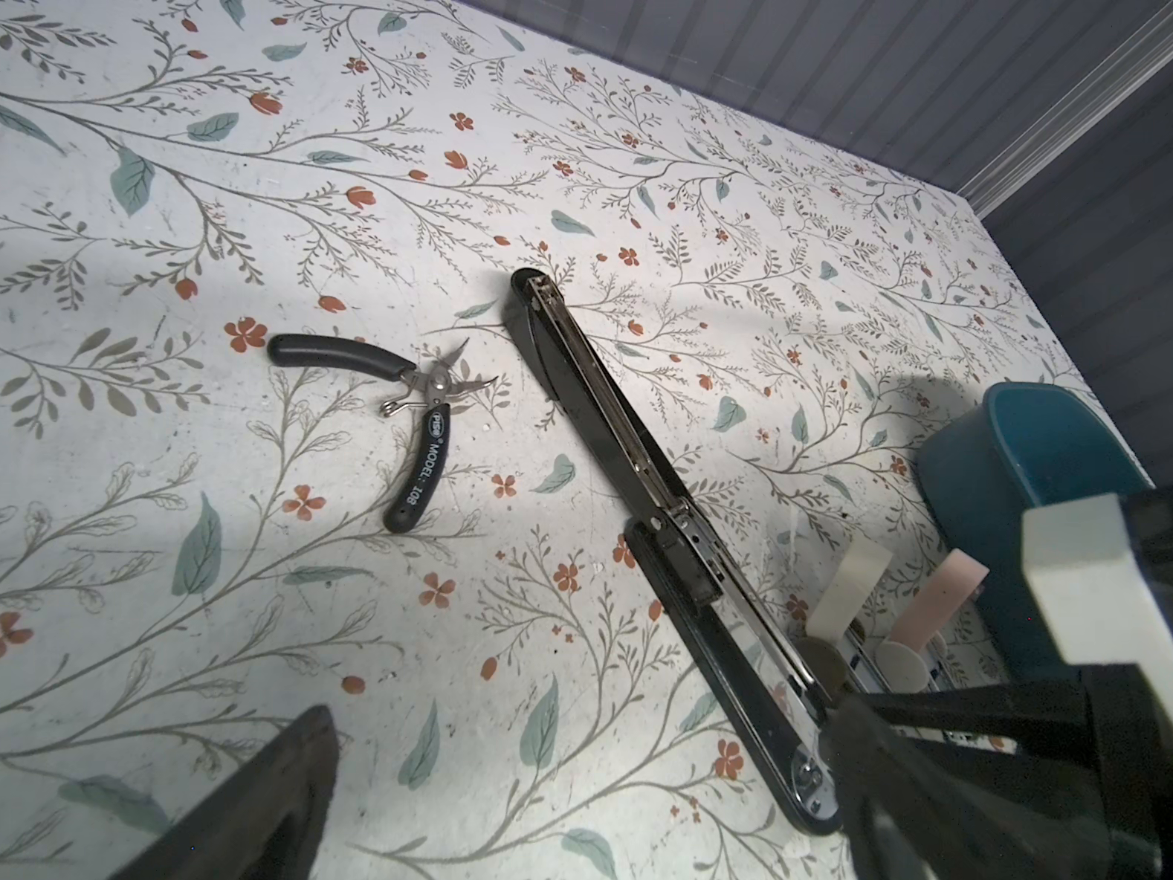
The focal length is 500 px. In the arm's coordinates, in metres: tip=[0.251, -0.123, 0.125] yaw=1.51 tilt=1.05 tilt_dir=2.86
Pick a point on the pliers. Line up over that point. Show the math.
Pliers: at (292, 348)
Going straight down, the gripper lands at: (464, 754)
Error right in the image: about -0.094 m
Error up in the image: about 0.141 m
Image right, in the arm's axes = (cos(yaw), sin(yaw)) = (cos(1.51), sin(1.51)) = (0.061, 0.998)
Image up, in the arm's axes = (-sin(yaw), cos(yaw)) = (-0.998, 0.061)
Move = error right * image right + error up * image up = -0.094 * (0.061, 0.998) + 0.141 * (-0.998, 0.061) = (-0.146, -0.085) m
New position = tip + move = (0.251, -0.123) + (-0.146, -0.085) = (0.105, -0.208) m
Length of the move = sqrt((-0.146)^2 + (-0.085)^2) = 0.169 m
Lined up already (within 0.02 m)? 0.169 >= 0.02, so no
